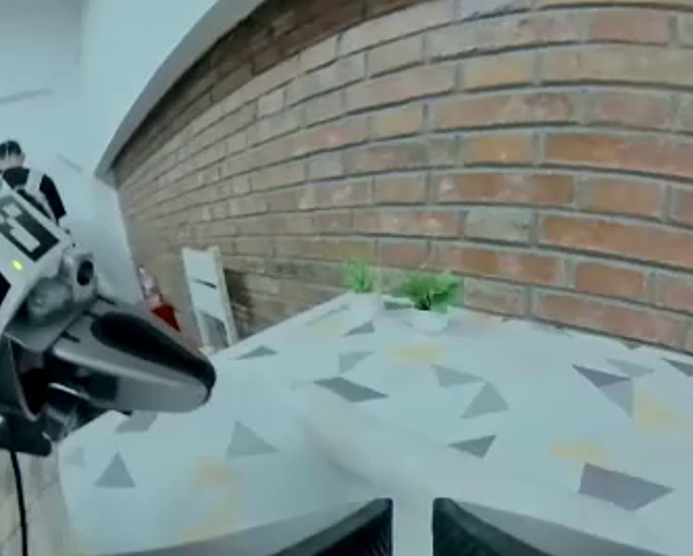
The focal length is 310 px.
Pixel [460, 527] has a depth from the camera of 2.9 inches.
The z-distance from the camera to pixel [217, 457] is 11.0 inches.
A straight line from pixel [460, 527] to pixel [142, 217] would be 84.8 inches long.
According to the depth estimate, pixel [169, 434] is 12.7 inches from the camera.
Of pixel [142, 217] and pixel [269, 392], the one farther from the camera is pixel [142, 217].
